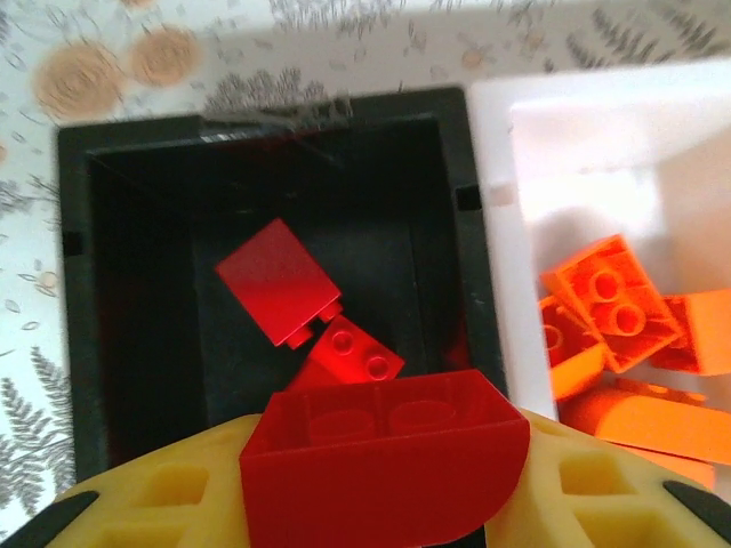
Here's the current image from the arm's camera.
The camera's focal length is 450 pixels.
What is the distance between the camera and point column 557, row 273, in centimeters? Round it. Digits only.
18
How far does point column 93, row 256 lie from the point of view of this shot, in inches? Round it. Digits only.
5
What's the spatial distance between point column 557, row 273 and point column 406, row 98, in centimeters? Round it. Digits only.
10
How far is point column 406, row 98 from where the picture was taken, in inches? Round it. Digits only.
5
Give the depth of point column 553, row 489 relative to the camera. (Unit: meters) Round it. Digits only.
0.06
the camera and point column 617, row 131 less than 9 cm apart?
No
